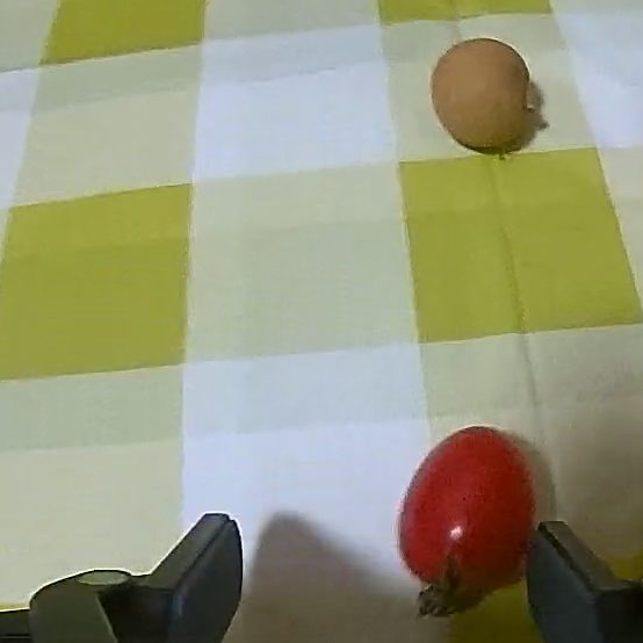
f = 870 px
Query: I'm curious, is the red cherry tomato @ (464,527) wider than 4.8 centimeters?
Result: no
Query: In which direction, left or right, would the red cherry tomato @ (464,527) need to slide to be horizontally centred in this wrist-camera image?
Result: left
